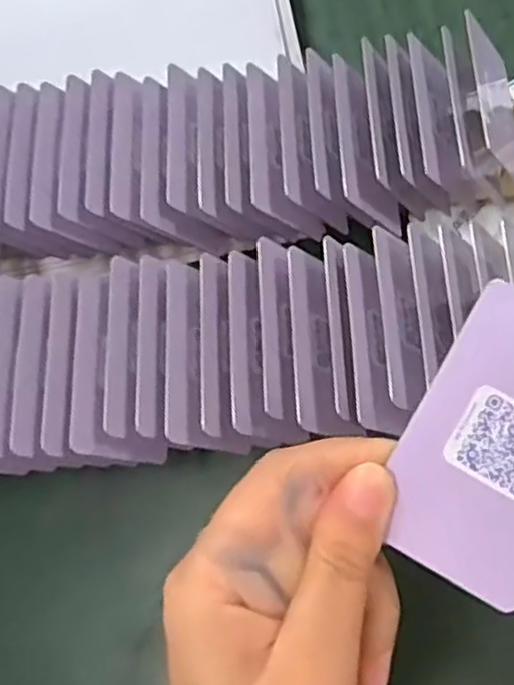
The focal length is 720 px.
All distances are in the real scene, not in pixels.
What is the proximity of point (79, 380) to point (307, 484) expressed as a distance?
6.25 inches

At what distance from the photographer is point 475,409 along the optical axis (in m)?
0.211

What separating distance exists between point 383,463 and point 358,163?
181mm

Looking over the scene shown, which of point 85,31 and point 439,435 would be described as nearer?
point 439,435

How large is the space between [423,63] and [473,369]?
0.686ft

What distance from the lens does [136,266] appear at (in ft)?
1.140

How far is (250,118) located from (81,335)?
13.5 centimetres

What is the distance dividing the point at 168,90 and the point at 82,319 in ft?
0.424

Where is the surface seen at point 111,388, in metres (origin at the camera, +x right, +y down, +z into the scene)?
(-0.062, 0.020, 0.328)

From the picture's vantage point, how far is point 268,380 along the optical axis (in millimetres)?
316

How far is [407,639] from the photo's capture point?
33.8 centimetres

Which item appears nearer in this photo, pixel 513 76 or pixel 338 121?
pixel 338 121

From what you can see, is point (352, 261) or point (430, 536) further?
point (352, 261)

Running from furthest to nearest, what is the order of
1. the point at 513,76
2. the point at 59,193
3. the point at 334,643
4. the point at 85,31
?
the point at 85,31
the point at 513,76
the point at 59,193
the point at 334,643

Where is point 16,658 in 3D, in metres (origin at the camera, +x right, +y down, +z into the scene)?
(-0.120, 0.161, 0.395)

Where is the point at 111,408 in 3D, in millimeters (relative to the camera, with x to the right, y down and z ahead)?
(-61, 28, 325)

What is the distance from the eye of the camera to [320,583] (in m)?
0.200

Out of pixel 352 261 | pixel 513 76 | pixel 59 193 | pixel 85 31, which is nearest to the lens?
pixel 352 261

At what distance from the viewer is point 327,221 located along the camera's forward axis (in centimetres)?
33.6

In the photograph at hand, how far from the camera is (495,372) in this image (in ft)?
0.690

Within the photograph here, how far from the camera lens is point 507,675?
1.092ft

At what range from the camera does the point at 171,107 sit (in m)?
0.374

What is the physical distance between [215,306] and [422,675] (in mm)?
196
